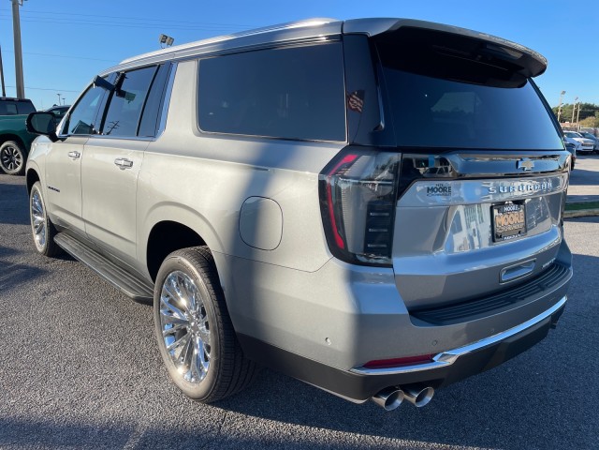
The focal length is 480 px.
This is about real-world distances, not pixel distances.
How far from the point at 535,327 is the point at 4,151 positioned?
12.5 metres

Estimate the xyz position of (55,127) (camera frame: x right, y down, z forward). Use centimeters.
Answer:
(-240, -95, 473)

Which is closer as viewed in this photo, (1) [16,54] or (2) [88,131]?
(2) [88,131]

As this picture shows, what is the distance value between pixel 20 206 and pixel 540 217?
820 cm

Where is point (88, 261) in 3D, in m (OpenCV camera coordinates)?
(-1.70, 0.29, 3.88)

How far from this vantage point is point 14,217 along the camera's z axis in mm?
7355

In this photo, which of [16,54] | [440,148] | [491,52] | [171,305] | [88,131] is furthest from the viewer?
[16,54]

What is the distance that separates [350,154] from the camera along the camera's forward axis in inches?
75.7

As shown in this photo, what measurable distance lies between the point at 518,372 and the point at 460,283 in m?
1.53

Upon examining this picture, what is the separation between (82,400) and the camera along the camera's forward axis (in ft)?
8.84

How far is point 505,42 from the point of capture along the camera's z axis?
240cm

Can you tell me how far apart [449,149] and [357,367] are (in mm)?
991

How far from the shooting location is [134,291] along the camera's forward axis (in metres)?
3.22

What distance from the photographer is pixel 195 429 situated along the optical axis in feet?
8.18

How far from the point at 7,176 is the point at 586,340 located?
1229 centimetres

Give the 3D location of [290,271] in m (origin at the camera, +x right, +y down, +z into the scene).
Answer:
(-0.04, 0.20, 2.04)

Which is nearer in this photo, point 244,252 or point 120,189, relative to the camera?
point 244,252

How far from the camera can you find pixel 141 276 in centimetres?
334

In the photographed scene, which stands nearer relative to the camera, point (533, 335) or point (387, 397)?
point (387, 397)

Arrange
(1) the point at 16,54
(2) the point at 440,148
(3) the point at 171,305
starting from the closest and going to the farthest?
(2) the point at 440,148
(3) the point at 171,305
(1) the point at 16,54

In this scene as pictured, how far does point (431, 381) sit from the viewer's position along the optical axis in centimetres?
207

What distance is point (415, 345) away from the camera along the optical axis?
1977 millimetres

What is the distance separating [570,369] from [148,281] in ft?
9.68
